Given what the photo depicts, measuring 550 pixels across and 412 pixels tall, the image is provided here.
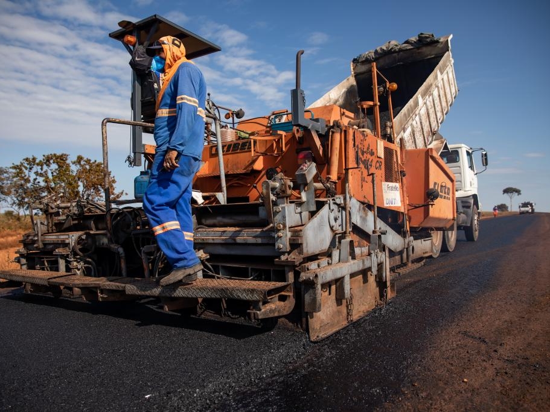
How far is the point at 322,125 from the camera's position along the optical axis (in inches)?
168

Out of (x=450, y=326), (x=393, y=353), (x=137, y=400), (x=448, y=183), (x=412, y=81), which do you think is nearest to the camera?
(x=137, y=400)

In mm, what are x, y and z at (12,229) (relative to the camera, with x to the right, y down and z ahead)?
(-10672, 955, 16416)

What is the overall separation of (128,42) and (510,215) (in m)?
46.3

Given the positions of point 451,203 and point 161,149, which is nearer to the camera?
point 161,149

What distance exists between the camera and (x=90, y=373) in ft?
9.22

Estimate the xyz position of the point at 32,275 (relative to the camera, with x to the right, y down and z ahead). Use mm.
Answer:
(-2706, 783, 4521)

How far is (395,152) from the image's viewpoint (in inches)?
224

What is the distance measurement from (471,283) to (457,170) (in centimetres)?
674

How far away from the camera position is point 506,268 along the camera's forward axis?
6.75 m

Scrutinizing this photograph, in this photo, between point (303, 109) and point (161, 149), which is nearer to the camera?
point (161, 149)

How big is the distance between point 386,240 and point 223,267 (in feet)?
7.18

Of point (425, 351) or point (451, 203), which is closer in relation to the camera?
point (425, 351)

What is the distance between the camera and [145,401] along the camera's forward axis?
2403 millimetres

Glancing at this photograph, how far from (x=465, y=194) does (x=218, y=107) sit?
9087 millimetres

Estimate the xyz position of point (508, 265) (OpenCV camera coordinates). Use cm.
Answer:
(394, 101, 701)

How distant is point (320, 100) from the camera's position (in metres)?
8.12

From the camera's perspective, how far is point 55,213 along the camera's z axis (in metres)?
5.26

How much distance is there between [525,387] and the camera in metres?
2.54

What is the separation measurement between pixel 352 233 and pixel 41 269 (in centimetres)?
400

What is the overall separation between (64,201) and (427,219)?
212 inches

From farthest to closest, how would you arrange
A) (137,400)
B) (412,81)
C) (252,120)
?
(412,81), (252,120), (137,400)

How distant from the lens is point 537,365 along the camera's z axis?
2859mm
